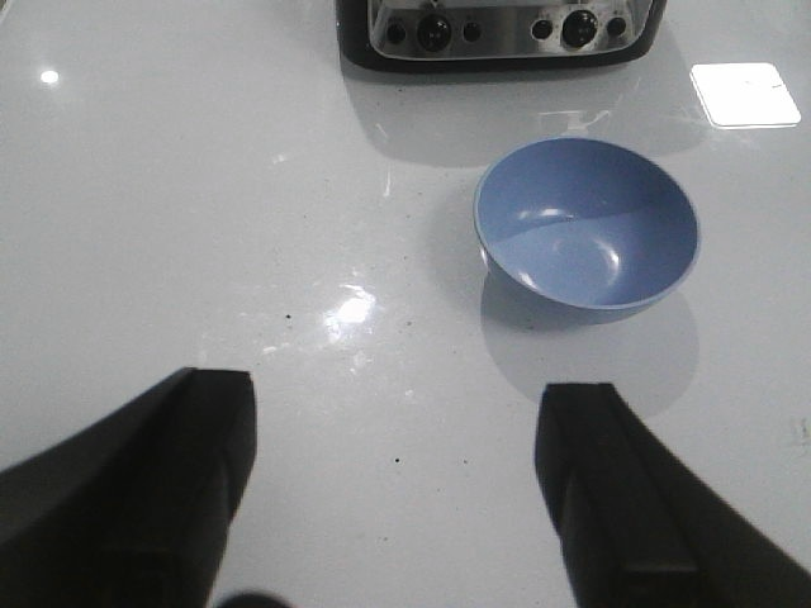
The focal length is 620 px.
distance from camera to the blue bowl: 0.431 m
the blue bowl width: 0.133 m
